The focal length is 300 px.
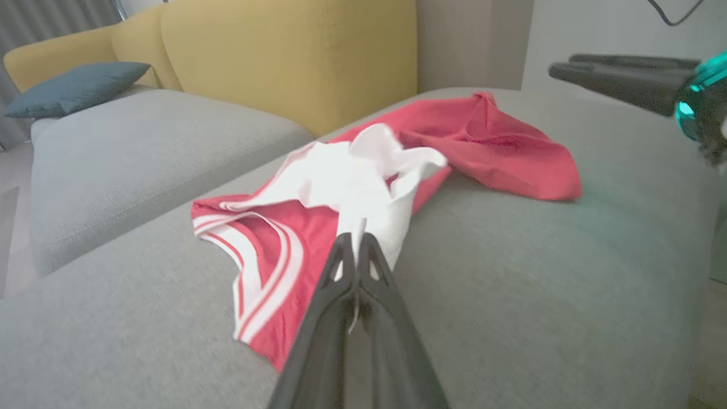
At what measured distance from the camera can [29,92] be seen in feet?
3.990

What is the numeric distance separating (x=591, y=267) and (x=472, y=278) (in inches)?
3.78

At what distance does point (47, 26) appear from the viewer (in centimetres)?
231.1

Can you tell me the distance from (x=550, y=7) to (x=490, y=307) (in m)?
0.898

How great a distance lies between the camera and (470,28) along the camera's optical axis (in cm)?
69.7

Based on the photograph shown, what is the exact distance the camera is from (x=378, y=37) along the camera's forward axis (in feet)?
2.160

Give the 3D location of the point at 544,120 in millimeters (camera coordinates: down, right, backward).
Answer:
(-122, 263, -441)

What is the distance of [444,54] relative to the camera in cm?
76.2

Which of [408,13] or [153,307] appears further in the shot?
[408,13]

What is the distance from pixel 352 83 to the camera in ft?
2.162

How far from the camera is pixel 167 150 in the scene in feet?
1.915

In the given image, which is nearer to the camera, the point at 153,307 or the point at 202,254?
the point at 153,307

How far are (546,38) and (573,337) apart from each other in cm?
89.0

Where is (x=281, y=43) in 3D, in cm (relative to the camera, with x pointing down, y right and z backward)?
(-36.5, -18.5, -67.8)

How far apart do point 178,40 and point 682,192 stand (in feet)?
4.769

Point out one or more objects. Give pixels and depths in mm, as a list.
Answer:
- garment (490,148): 327 mm

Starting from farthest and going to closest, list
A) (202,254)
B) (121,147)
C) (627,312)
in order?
(121,147)
(202,254)
(627,312)

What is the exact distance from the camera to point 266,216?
0.291 m
